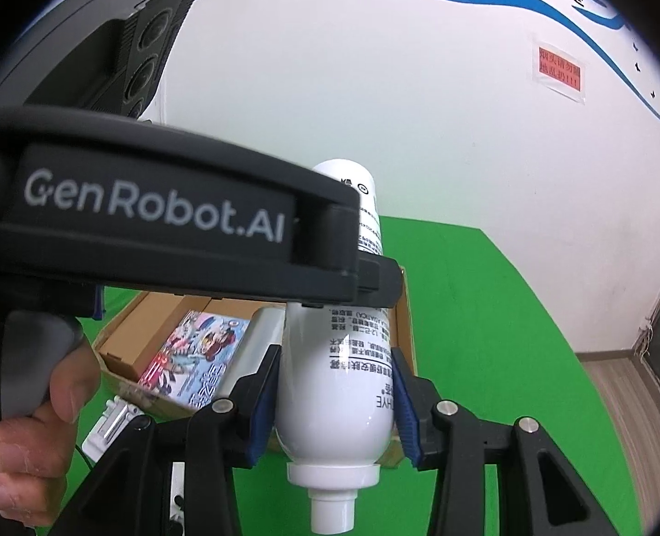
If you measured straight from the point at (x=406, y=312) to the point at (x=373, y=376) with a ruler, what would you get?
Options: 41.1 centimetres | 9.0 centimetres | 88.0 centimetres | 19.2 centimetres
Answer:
41.1 centimetres
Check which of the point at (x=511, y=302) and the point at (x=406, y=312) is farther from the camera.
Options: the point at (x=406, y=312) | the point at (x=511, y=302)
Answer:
the point at (x=511, y=302)
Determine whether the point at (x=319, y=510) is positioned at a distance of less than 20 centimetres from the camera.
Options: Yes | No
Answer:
Yes
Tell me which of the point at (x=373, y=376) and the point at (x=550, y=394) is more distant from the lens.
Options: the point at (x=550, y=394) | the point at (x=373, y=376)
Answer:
the point at (x=550, y=394)
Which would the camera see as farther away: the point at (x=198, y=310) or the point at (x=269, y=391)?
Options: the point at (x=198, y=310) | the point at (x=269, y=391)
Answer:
the point at (x=198, y=310)
